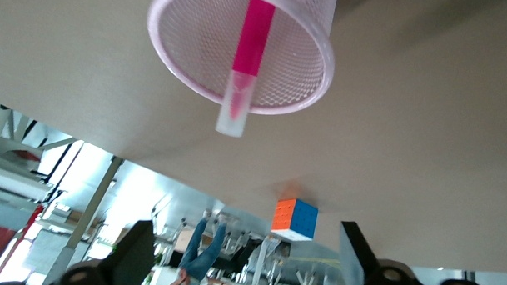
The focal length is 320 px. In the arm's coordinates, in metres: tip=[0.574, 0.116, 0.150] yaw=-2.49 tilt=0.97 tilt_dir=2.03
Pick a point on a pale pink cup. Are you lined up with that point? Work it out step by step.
Pale pink cup: at (196, 23)
Where the gripper would land if lowered straight down: (306, 16)
Offset right in the picture ≈ -0.054 m
Offset up in the picture ≈ 0.043 m (measured parallel to the ground, though from here the point appears below the landing spot)
Picture right, in the arm's axes = (cos(yaw), sin(yaw)) = (cos(-2.49), sin(-2.49)) = (-0.795, -0.606)
Picture up, in the arm's axes = (-sin(yaw), cos(yaw)) = (0.606, -0.795)
Move = offset right × picture right + offset up × picture up = -0.054 × (-0.795, -0.606) + 0.043 × (0.606, -0.795) = (0.069, -0.001) m
Target = tip + move = (0.574, 0.116) + (0.069, -0.001) = (0.643, 0.115) m
Length of the move = √(0.069² + (-0.001)²) = 0.069 m
Lined up (within 0.02 m)? 0.069 ≥ 0.02, so no
